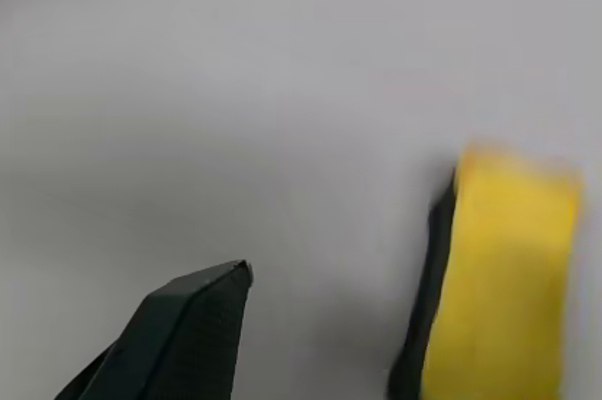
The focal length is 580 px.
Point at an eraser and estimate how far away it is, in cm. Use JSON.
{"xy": [501, 312], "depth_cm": 14.6}
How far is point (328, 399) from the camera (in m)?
0.14
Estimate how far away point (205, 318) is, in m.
0.08
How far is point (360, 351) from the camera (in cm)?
15.5
